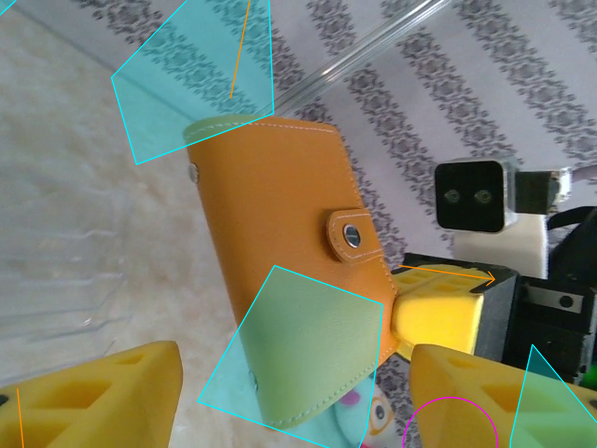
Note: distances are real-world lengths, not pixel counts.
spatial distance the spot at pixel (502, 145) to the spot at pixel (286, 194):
73.0 centimeters
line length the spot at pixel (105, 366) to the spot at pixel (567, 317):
20.5 centimeters
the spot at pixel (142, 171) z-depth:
47.7 centimeters
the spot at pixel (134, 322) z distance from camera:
33.2 centimeters
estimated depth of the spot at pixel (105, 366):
7.6 centimeters
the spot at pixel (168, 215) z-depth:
47.8 centimeters
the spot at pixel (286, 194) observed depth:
13.6 centimeters
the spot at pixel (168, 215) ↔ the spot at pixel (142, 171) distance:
6.7 centimeters
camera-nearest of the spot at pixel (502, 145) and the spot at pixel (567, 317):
the spot at pixel (567, 317)
